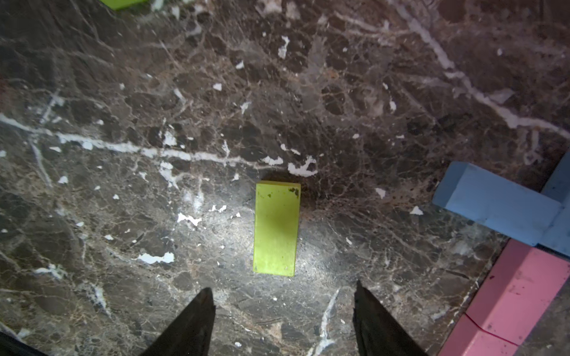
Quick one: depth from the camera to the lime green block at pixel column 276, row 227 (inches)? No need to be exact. around 5 in
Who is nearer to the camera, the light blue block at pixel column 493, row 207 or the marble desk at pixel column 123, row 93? the light blue block
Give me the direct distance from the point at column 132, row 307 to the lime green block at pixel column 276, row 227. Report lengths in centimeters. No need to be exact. around 15 cm
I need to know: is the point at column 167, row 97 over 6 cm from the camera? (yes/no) yes
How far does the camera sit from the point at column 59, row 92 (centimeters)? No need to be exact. around 15 cm
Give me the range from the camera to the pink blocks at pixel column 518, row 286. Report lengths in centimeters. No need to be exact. around 13 cm
